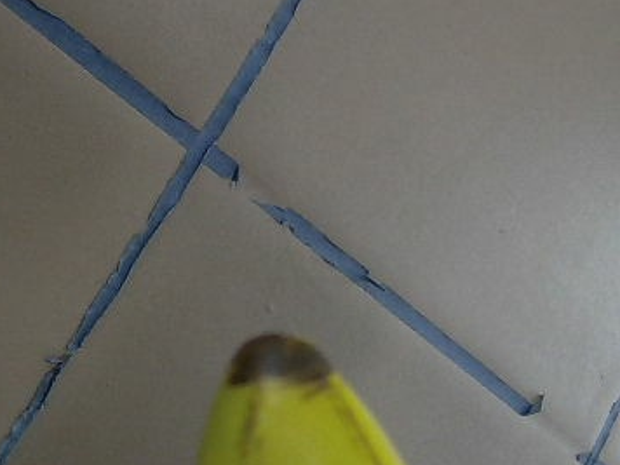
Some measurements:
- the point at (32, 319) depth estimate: 322 mm.
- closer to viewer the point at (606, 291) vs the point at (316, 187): The point at (316, 187).
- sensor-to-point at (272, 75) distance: 372 mm.
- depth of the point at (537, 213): 509 mm.
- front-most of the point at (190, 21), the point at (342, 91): The point at (190, 21).
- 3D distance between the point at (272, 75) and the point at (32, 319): 152 mm.
